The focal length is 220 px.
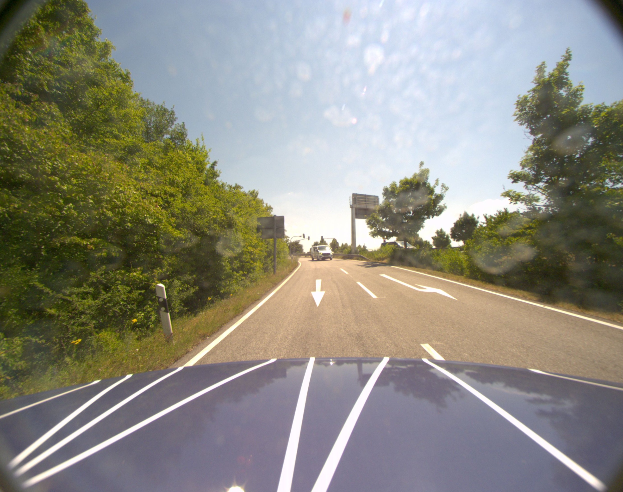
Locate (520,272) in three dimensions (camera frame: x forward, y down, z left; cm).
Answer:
(691, 76, -654)

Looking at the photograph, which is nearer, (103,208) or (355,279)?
(103,208)

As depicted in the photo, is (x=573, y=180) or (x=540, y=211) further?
(x=540, y=211)

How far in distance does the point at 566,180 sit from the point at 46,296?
608 inches

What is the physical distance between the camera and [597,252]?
5.75 metres

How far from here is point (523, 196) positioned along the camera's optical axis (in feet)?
31.4

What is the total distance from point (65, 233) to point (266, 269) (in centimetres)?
1230

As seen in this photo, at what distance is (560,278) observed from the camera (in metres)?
6.89

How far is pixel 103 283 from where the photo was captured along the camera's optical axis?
15.3 ft

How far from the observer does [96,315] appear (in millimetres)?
3829

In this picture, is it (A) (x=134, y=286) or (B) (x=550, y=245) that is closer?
(A) (x=134, y=286)

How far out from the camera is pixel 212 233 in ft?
20.4

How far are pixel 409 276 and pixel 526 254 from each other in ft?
14.2

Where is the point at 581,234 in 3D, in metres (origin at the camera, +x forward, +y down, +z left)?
(6.63, -0.44, -8.15)

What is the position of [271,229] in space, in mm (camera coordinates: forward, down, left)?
(14890, -1296, 2827)

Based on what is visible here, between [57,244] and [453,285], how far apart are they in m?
10.9

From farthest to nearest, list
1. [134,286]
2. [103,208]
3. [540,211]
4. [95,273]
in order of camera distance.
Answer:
1. [540,211]
2. [95,273]
3. [134,286]
4. [103,208]

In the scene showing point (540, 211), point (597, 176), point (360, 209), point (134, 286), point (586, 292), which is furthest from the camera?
point (360, 209)

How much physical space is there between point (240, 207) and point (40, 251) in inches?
209

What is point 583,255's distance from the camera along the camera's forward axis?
5797mm

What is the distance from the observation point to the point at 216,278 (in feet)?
22.2

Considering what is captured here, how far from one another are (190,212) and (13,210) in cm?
334

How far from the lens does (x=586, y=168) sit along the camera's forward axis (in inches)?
296
